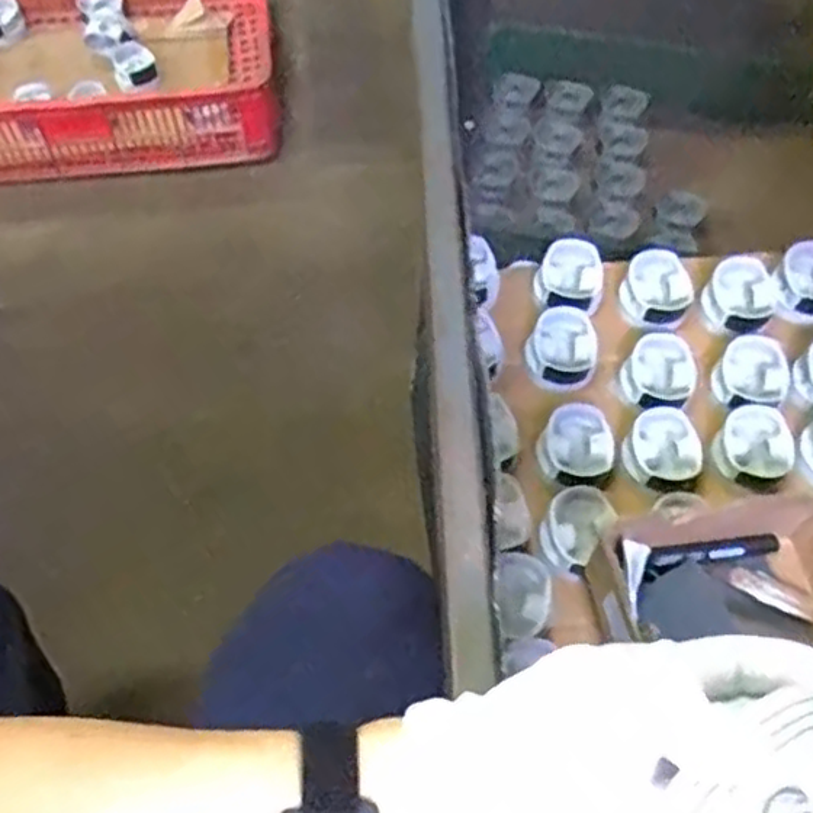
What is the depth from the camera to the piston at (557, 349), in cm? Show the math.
Edges: (562, 306), (562, 391)
Actual size parallel to the image plane ≈ 8.9 cm
Size in the image = 391 - 306 = 85 px
Focal length ≈ 860 px
Distance = focal length * actual size / size in the image = 860 * 8.9 / 85 = 90.0 cm
